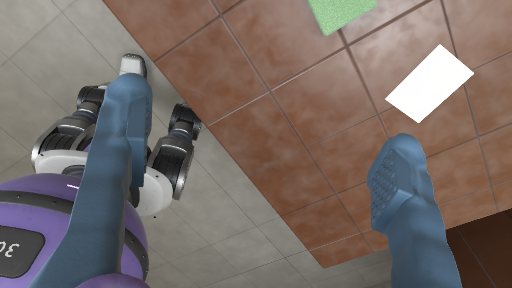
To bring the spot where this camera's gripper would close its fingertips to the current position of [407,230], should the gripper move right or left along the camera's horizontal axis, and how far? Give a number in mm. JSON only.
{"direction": "right", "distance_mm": 43}

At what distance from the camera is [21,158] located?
178.3 cm

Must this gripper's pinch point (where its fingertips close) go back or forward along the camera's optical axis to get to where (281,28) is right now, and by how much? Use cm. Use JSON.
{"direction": "forward", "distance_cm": 35.4}

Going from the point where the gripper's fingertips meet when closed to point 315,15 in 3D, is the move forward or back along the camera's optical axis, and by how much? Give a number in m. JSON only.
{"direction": "forward", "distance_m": 0.332}

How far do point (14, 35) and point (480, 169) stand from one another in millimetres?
1834

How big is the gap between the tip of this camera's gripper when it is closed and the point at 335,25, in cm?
40.1

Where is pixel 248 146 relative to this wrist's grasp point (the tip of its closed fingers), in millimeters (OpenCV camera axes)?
(-21, 11, 486)

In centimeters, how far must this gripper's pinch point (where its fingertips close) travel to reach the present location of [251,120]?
45.3

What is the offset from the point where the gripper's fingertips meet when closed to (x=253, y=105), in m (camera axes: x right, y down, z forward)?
(-0.010, -0.067, 0.433)

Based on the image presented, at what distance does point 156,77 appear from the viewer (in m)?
1.48

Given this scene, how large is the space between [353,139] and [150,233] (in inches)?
74.87

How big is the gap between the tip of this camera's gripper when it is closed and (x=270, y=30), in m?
0.40

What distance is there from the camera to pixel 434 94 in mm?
543

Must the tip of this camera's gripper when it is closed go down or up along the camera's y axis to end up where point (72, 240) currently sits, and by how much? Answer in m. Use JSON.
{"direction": "down", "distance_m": 0.026}

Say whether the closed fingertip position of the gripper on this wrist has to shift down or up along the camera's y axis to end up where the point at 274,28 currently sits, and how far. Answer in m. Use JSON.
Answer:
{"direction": "up", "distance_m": 0.182}

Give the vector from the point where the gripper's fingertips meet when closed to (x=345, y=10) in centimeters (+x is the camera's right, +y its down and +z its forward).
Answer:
(13.1, -19.9, 32.6)

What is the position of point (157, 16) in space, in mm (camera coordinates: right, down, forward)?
(-159, -205, 485)

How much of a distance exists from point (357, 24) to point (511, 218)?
4.159 ft

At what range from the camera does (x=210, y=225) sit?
206.3 cm

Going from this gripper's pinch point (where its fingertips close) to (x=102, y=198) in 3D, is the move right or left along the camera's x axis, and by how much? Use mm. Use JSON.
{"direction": "left", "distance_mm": 43}
